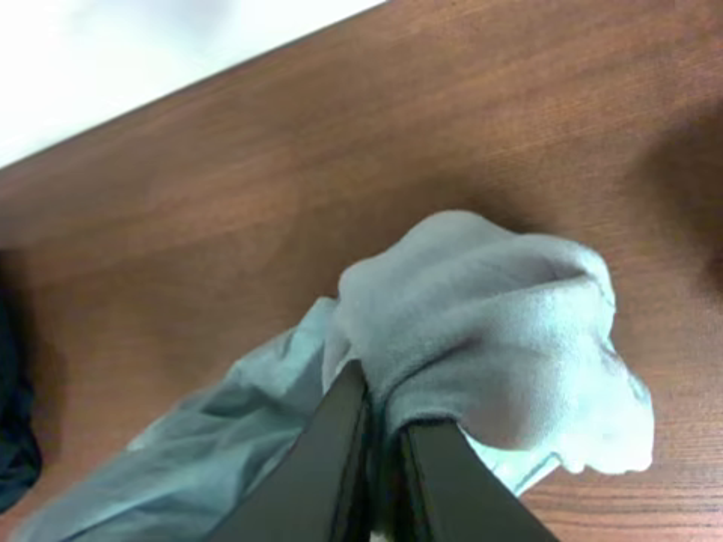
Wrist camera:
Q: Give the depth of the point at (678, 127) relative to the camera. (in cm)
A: 31.2 centimetres
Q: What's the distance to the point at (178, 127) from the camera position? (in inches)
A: 19.2 inches
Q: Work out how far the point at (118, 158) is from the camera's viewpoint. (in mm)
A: 524 millimetres
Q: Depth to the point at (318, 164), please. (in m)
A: 0.424 metres
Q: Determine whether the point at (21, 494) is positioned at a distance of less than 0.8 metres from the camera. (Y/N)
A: Y
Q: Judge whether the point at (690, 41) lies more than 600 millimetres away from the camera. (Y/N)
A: N
